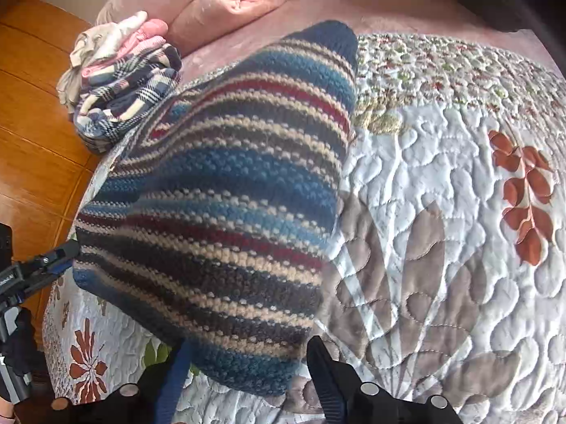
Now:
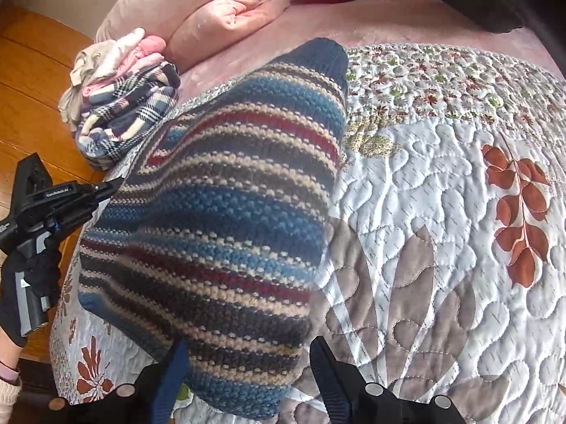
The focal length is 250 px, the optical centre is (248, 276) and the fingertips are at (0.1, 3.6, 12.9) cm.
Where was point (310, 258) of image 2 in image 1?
[324, 223]
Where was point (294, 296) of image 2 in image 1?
[309, 262]
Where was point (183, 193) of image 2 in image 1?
[193, 155]
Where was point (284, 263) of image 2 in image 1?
[299, 226]
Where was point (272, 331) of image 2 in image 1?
[285, 299]
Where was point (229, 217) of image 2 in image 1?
[243, 177]
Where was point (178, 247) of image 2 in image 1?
[187, 208]
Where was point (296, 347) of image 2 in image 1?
[308, 318]
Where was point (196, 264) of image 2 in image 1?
[206, 225]
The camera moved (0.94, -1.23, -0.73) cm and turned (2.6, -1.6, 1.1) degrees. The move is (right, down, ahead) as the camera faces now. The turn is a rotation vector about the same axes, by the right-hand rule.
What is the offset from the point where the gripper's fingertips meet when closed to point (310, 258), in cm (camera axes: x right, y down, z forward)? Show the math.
In image 1: (324, 223)
Lens distortion: small
Corrected for the turn = (324, 223) rotated by (-2.6, 1.6, -1.1) degrees = (330, 233)
Shift in y = 233 - 258 = -25 px
Pixels from centre = 233 - 276 = -43 px
Depth = (focal length · move down - pixels from centre · move ahead) / shift = (250 · (-1.23) - (-43) · (-0.73)) / (-25) = (-307.5 - 31.39) / (-25) = -338.89 / (-25) = 13.6 cm
Right of the camera = (x - centre x) · depth / focal length = (310 - 248) · 13.6 / 250 = 3.4 cm
Down from the camera = (y - centre y) · depth / focal length = (258 - 276) · 13.6 / 250 = -1.0 cm
Offset = (right, down, depth) - fingertips = (3.4, -1.0, 13.6) - (0.1, 3.6, 12.9) = (3.3, -4.6, 0.7) cm
Between the fingers? no
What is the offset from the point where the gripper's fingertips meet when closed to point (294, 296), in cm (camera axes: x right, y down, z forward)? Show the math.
In image 1: (309, 262)
Lens distortion: small
Corrected for the turn = (309, 262) rotated by (-2.6, 1.6, -1.1) degrees = (316, 272)
Shift in y = 272 - 296 = -24 px
Pixels from centre = 272 - 276 = -4 px
Depth = (focal length · move down - pixels from centre · move ahead) / shift = (250 · (-1.23) - (-4) · (-0.73)) / (-24) = (-307.5 - 2.92) / (-24) = -310.42 / (-24) = 12.9 cm
Right of the camera = (x - centre x) · depth / focal length = (294 - 248) · 12.9 / 250 = 2.4 cm
Down from the camera = (y - centre y) · depth / focal length = (296 - 276) · 12.9 / 250 = 1.0 cm
Offset = (right, down, depth) - fingertips = (2.4, 1.0, 12.9) - (0.1, 3.6, 12.9) = (2.3, -2.6, 0.0) cm
Between the fingers? no
